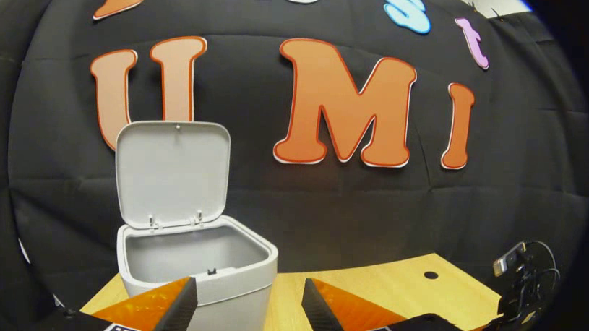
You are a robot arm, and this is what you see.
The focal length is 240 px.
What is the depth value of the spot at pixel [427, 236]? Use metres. 0.671 metres
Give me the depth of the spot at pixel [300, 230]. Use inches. 22.4 inches
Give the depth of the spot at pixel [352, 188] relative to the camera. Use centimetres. 57.0 centimetres
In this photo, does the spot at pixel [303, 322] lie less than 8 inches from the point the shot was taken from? no
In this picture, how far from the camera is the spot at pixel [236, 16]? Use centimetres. 42.4 centimetres
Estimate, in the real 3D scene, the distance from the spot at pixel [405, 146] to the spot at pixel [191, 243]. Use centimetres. 57.3 centimetres
